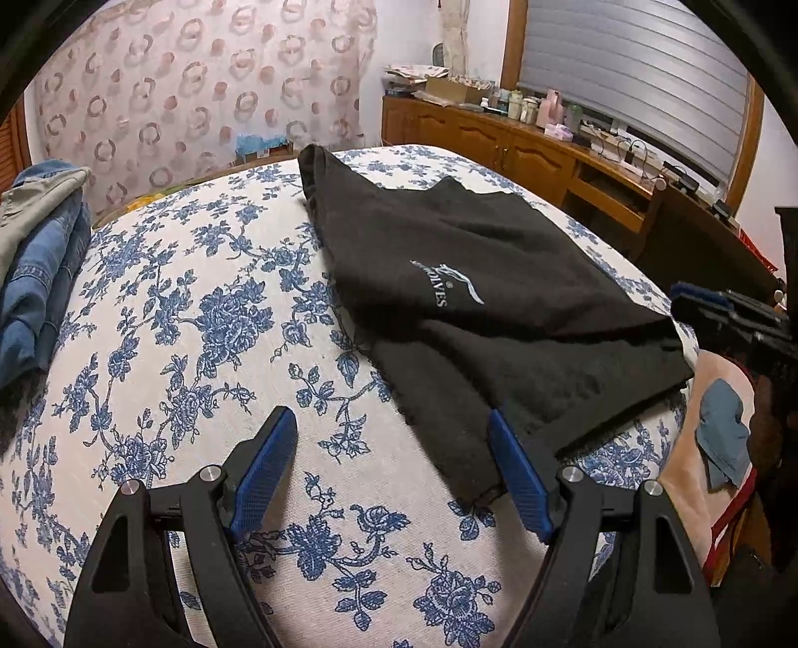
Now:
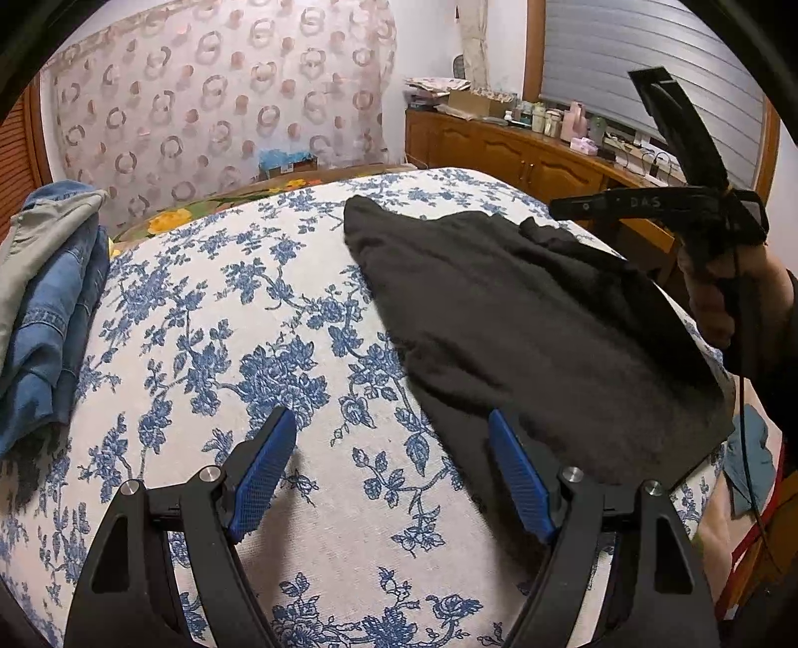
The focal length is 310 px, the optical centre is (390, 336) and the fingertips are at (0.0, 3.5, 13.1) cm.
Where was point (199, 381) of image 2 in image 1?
[164, 318]
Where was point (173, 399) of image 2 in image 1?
[140, 336]
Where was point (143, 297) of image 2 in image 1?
[121, 260]
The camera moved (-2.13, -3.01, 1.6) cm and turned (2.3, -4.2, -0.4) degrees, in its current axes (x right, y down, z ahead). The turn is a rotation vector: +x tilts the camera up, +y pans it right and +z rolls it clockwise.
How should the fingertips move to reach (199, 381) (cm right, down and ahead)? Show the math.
In image 1: (164, 318)
Lens distortion: too large to triangulate
Depth ≈ 14.6 cm
Right of the camera ≈ -10.6 cm
Down from the camera ≈ 2.4 cm
Offset = (right, down, depth) - fingertips = (-10.6, 2.4, 14.6) - (0.0, 3.5, 13.1) = (-10.6, -1.1, 1.5) cm
Would the fingertips close on that exact spot? no
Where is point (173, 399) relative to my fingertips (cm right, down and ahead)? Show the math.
In image 1: (140, 336)
Lens distortion: too large to triangulate
Depth ≈ 13.7 cm
Right of the camera ≈ -12.0 cm
Down from the camera ≈ 3.4 cm
Offset = (right, down, depth) - fingertips = (-12.0, 3.4, 13.7) - (0.0, 3.5, 13.1) = (-12.0, -0.1, 0.6) cm
Would the fingertips close on that exact spot? no
